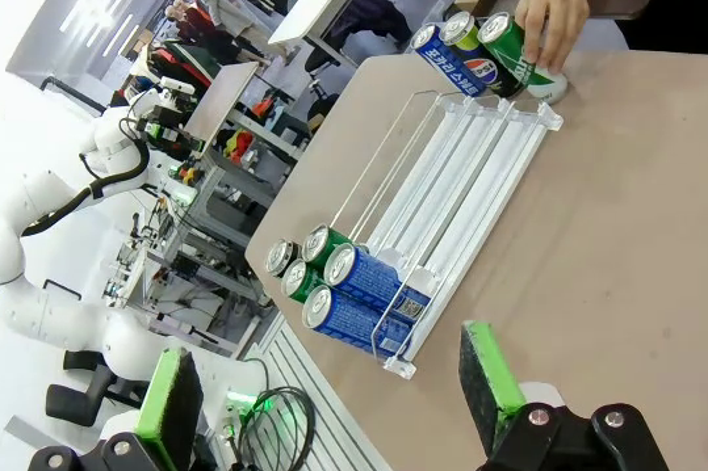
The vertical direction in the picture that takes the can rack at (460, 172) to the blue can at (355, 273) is down.
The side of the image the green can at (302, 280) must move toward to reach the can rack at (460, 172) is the right.
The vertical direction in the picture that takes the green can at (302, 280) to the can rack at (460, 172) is up.
